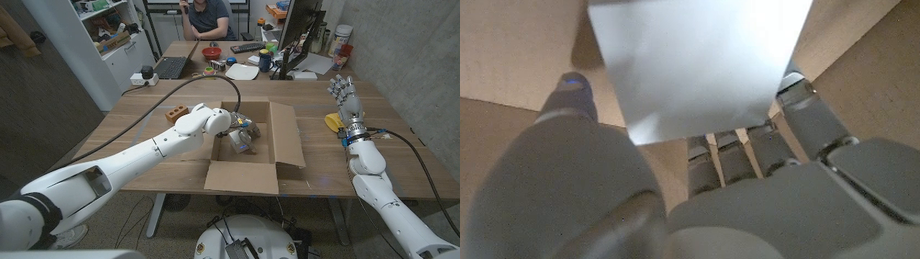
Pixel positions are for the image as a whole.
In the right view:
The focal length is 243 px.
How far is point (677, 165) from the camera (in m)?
0.23
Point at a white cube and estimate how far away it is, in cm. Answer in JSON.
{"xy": [700, 23], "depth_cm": 7.8}
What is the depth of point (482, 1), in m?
0.13
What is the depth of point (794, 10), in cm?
7.9
